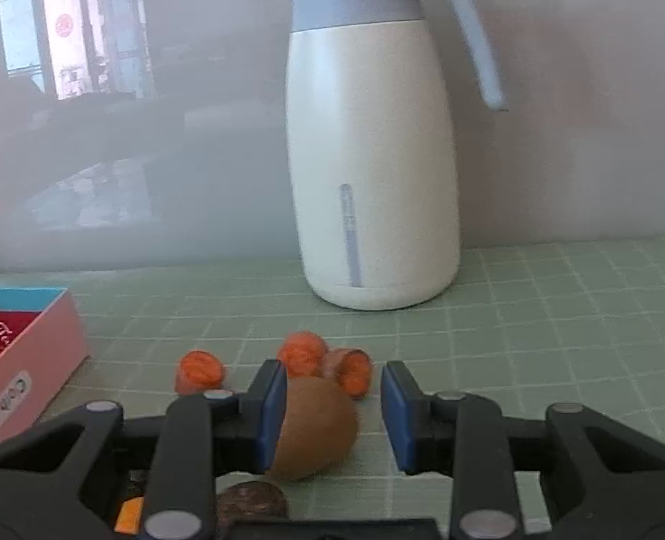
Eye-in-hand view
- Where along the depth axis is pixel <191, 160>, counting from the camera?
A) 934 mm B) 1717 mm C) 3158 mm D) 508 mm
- D)
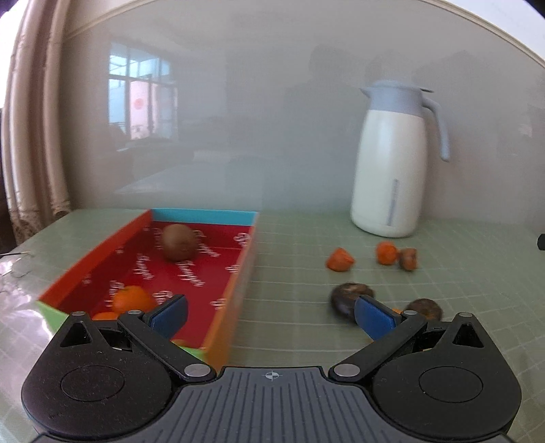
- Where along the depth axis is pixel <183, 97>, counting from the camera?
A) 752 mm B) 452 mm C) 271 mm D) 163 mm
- B)
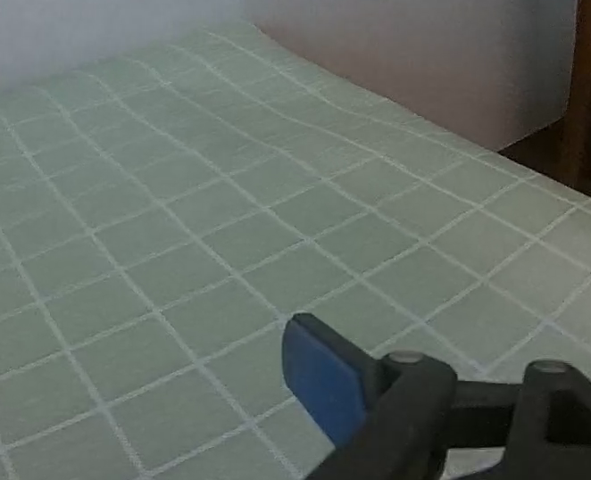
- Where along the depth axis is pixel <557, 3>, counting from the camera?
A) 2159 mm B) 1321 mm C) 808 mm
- C)
